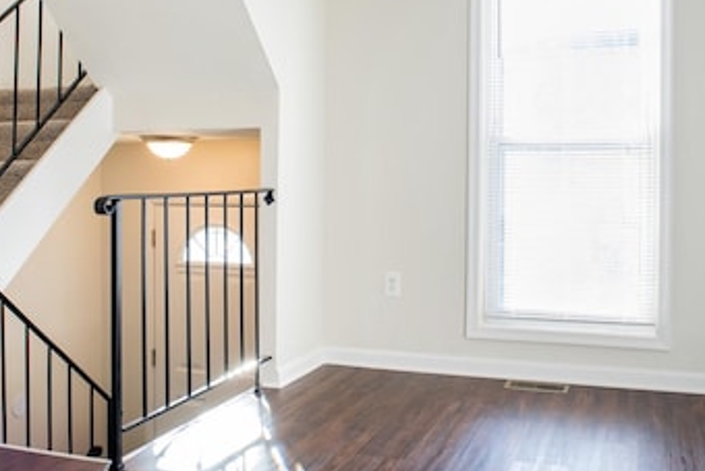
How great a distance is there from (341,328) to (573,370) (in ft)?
3.91

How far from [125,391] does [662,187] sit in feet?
11.4

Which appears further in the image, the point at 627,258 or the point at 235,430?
the point at 627,258

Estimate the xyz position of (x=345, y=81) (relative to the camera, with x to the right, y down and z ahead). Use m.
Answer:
(-0.04, -0.81, 4.25)

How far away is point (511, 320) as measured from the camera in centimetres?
407

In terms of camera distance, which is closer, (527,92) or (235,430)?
(235,430)

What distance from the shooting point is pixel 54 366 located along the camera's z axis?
16.0 ft

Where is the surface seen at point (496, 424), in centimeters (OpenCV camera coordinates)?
(57, 74, 326)

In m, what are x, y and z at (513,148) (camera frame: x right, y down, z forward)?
(0.80, -0.44, 4.02)

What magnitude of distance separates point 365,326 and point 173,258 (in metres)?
1.51

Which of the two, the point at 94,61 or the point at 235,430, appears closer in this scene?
the point at 235,430

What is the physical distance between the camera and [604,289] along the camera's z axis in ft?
12.8

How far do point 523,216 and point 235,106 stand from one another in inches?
59.4

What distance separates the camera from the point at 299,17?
3.95m

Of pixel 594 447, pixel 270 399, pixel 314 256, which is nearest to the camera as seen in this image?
pixel 594 447

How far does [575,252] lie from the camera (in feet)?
12.9

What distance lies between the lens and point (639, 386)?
12.6 ft

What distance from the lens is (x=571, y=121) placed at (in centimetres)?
391

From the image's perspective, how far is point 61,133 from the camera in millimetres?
3718

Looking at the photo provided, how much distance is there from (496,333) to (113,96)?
2.22 metres

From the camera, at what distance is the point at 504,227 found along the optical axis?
4062 mm

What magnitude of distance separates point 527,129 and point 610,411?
54.4 inches

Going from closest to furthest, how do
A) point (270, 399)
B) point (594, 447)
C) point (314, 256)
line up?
point (594, 447), point (270, 399), point (314, 256)
